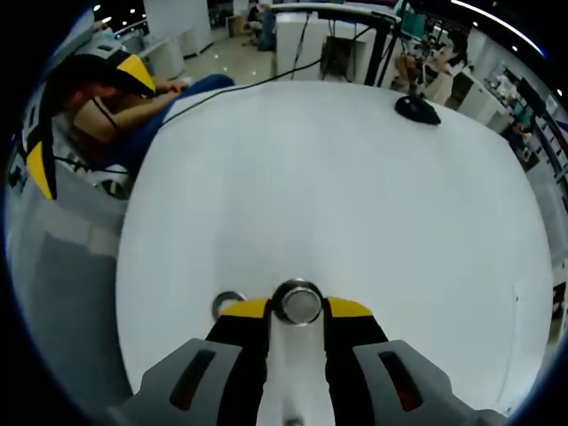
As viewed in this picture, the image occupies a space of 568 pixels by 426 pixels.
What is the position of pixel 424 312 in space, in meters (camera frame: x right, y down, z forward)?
(0.130, 0.093, 0.130)

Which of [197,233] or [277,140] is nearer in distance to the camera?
[197,233]

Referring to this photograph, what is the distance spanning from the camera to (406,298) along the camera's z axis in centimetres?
13.9

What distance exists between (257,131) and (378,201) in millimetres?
170

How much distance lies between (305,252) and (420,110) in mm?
320

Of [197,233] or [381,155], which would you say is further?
[381,155]

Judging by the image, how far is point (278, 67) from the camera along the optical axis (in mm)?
1634

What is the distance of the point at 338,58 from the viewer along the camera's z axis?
142.9 centimetres

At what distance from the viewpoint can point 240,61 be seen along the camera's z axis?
2134 millimetres

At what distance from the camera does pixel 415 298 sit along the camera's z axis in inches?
5.42

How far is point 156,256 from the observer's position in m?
0.156

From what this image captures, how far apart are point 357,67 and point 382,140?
5.730ft

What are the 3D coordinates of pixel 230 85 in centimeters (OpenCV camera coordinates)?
(-21.0, -46.1, 51.9)

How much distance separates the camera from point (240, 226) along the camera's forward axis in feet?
0.557

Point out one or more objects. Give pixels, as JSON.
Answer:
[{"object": "large washer", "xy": [296, 303]}]

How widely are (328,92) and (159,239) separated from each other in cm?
33.6

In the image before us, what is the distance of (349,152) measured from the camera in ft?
0.689

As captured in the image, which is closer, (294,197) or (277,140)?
(294,197)
